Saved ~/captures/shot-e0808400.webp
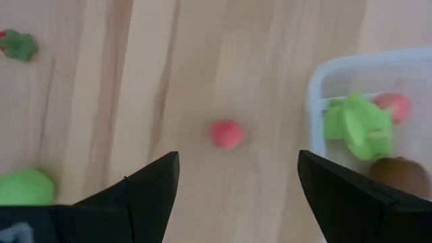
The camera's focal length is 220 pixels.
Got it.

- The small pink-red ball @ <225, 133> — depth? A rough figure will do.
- about 21 cm
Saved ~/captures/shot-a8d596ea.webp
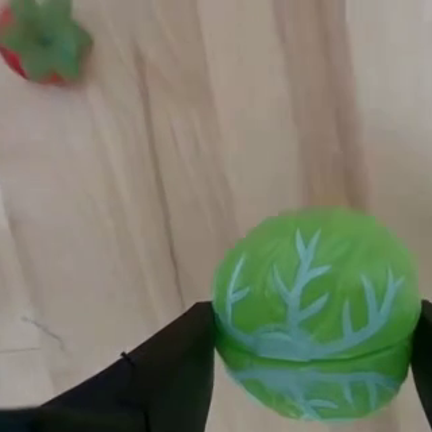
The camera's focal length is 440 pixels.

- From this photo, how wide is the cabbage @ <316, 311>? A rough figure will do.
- about 4 cm
